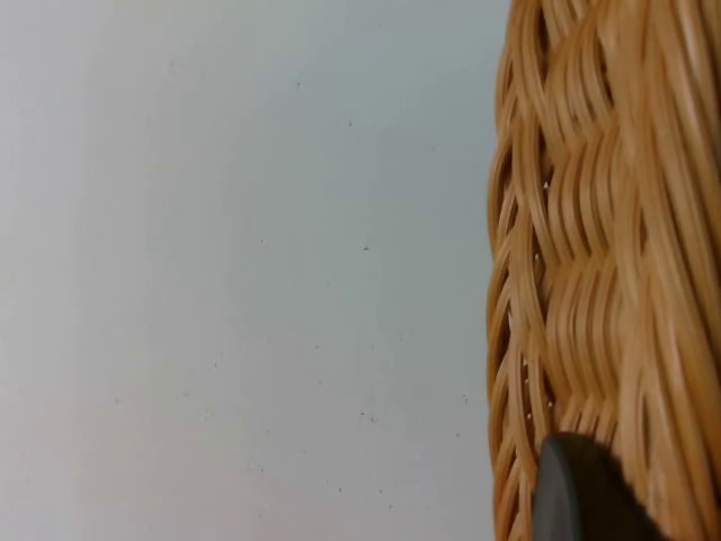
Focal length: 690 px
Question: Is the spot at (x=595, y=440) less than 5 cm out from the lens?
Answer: no

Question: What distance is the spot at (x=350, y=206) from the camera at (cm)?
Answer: Around 34.0 cm.

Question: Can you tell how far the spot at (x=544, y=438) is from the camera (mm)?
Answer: I'd estimate 120 mm.

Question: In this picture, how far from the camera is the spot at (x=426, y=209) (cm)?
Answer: The depth is 33.0 cm.

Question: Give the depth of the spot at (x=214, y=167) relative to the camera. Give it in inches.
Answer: 13.6 in or so.

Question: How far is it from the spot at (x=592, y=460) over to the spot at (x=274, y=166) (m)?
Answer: About 0.274 m, straight-line.

